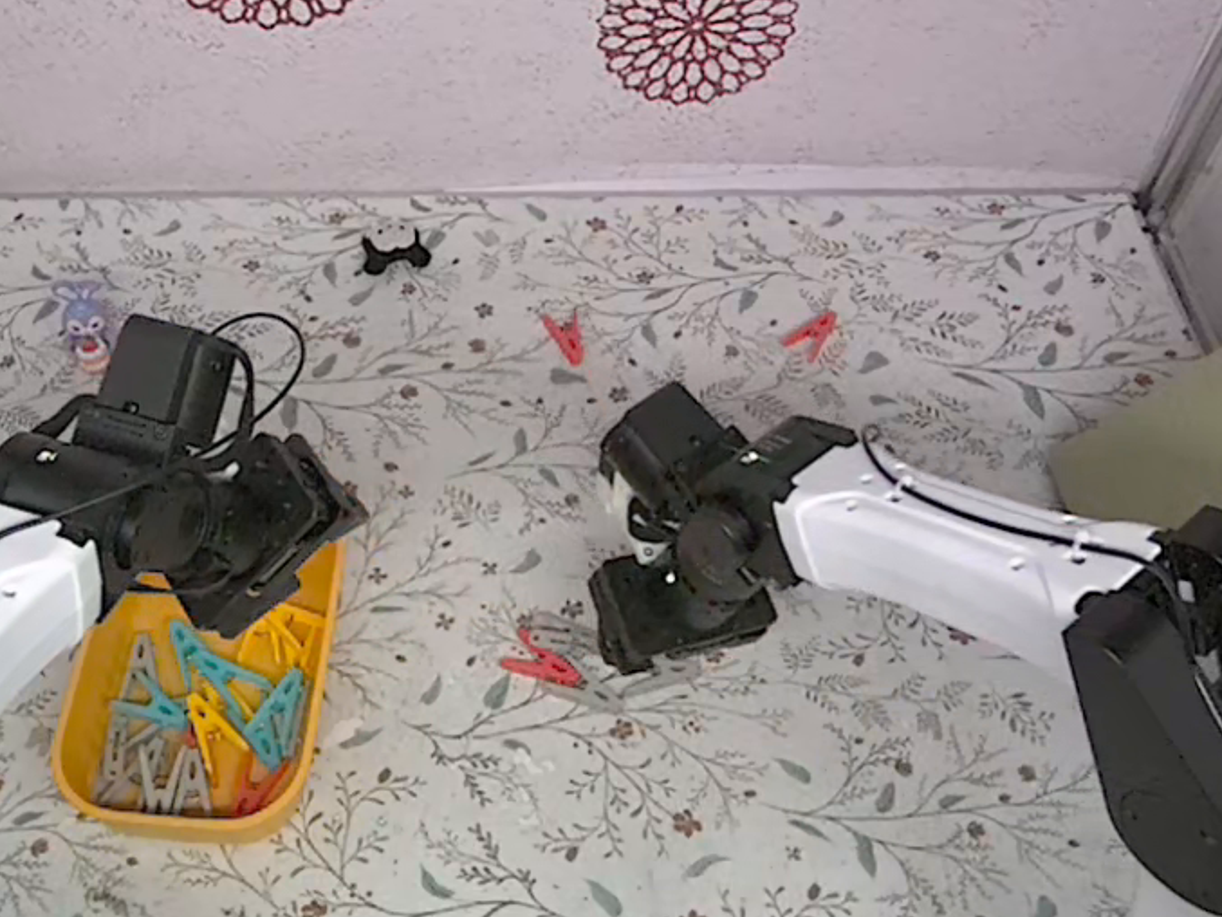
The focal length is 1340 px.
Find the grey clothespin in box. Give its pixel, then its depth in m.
(150, 764), 0.883 m
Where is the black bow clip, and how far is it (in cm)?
(417, 253), 119.0 cm
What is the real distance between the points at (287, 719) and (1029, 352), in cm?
68.5
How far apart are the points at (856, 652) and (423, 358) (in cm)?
41.3
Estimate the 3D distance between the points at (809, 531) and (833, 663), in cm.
34.8
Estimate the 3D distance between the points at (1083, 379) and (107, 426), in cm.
82.6
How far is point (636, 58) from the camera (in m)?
1.185
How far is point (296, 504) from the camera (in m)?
0.742
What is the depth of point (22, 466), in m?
0.600
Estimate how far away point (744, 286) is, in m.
1.186
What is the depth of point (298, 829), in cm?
87.8
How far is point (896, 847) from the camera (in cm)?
87.0
